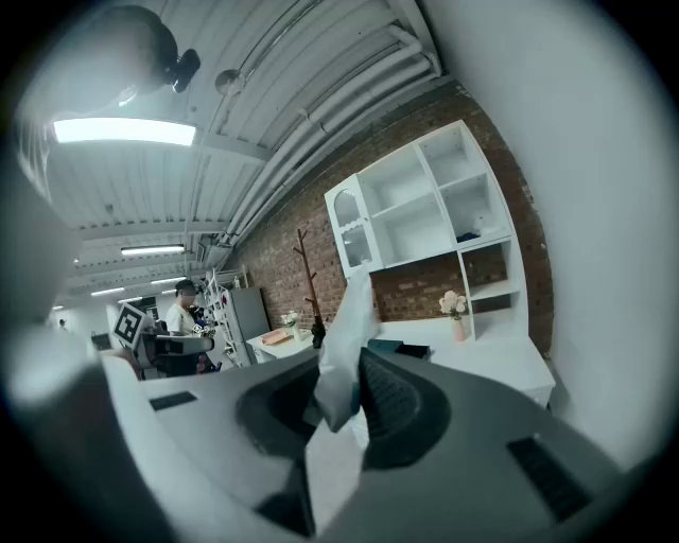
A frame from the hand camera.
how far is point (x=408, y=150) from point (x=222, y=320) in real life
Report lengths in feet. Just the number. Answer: 12.4
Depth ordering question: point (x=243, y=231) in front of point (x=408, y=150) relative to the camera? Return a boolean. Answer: False
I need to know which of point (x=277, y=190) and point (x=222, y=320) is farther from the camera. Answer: point (x=222, y=320)
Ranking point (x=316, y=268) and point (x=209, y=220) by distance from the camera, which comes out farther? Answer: point (x=209, y=220)
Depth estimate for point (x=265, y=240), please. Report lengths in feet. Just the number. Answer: 7.9
